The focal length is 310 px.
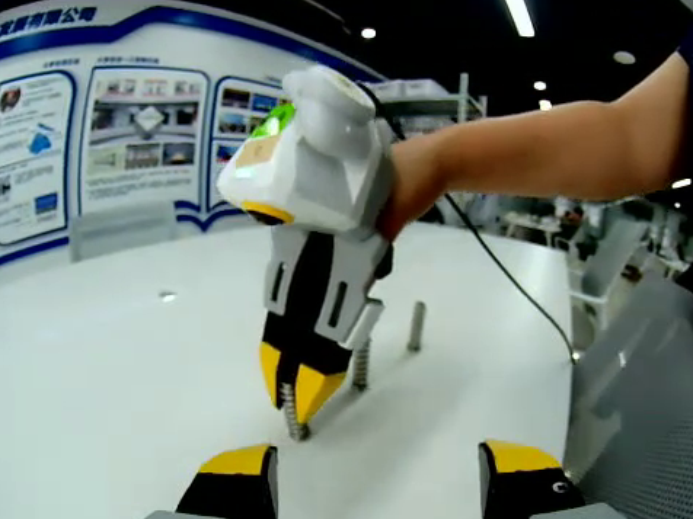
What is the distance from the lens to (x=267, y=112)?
2.44 meters

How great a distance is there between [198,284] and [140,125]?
1871 millimetres

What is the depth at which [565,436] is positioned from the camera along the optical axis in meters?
0.19

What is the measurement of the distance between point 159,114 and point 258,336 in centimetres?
217.0

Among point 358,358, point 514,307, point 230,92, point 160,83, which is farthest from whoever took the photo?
point 230,92

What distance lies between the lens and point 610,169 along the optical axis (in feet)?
0.52

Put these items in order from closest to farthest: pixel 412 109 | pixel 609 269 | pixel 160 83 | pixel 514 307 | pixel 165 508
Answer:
pixel 165 508
pixel 514 307
pixel 609 269
pixel 160 83
pixel 412 109

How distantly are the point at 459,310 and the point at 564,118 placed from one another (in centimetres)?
37.0

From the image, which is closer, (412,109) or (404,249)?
(404,249)

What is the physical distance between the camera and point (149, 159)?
5.808 ft

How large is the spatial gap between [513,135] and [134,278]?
0.70m

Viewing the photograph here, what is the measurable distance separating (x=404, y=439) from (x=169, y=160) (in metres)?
2.33

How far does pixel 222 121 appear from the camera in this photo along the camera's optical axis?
2.14 metres

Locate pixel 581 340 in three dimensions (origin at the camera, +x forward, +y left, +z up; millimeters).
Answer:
(874, -869, -274)

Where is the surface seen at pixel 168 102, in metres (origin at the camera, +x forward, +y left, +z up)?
(1.749, 1.285, 1.170)

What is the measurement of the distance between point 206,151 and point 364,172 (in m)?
2.40

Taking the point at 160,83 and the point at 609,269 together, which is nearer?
the point at 609,269

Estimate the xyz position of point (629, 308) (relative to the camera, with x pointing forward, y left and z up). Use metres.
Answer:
(0.242, -0.325, -0.043)

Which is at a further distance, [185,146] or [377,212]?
[185,146]

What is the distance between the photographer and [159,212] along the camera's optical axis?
0.97 m

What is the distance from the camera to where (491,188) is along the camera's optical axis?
20.3 centimetres

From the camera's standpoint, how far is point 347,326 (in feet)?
0.54

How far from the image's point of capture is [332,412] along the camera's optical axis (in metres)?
0.24
